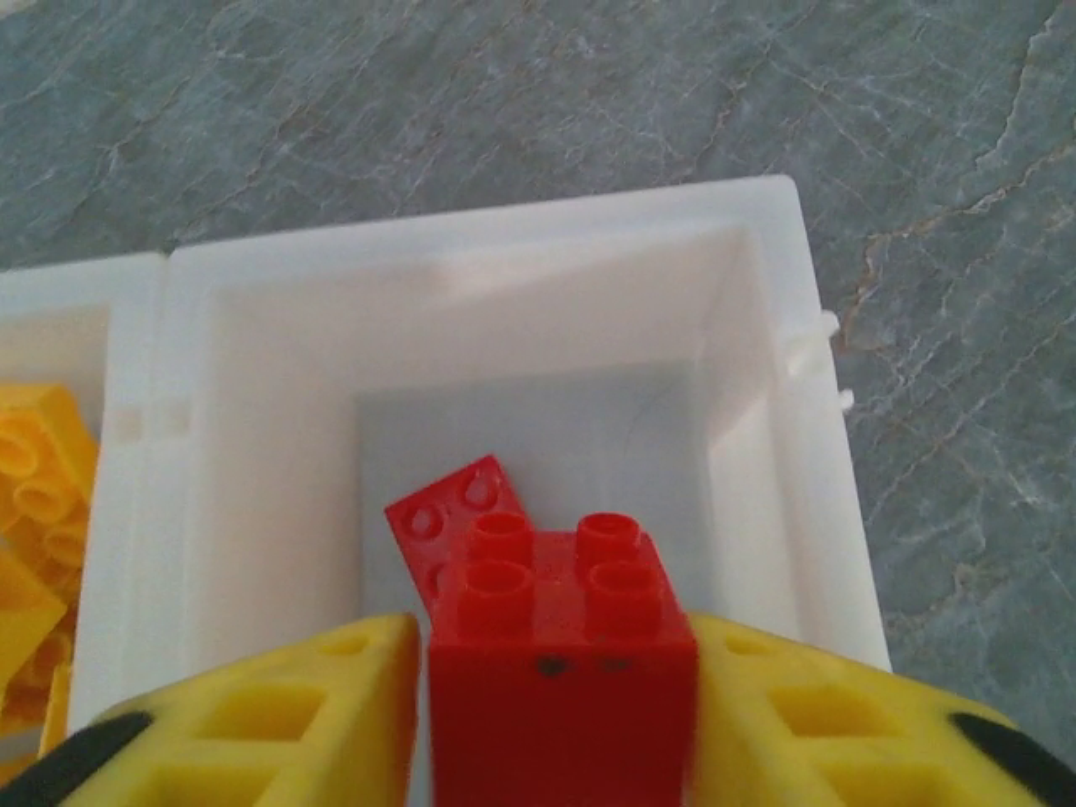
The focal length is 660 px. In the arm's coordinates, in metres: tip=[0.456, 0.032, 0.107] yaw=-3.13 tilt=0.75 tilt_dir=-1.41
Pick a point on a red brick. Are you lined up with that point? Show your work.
Red brick: at (565, 606)
Going straight down, the gripper lands at: (547, 645)
Error right in the picture ~ 0.005 m
Error up in the picture ~ 0.006 m
Picture right, in the arm's axes = (cos(yaw), sin(yaw)) = (cos(-3.13), sin(-3.13)) = (-1.000, -0.012)
Picture up, in the arm's axes = (-sin(yaw), cos(yaw)) = (0.012, -1.000)
Move = error right * picture right + error up * picture up = 0.005 * (-1.000, -0.012) + 0.006 * (0.012, -1.000) = (-0.005, -0.006) m
Goal = tip + move = (0.456, 0.032) + (-0.005, -0.006) = (0.451, 0.026) m
Length of the move = sqrt((-0.005)**2 + (-0.006)**2) = 0.008 m
Lined up (within 0.02 m)? 0.008 < 0.02, so yes
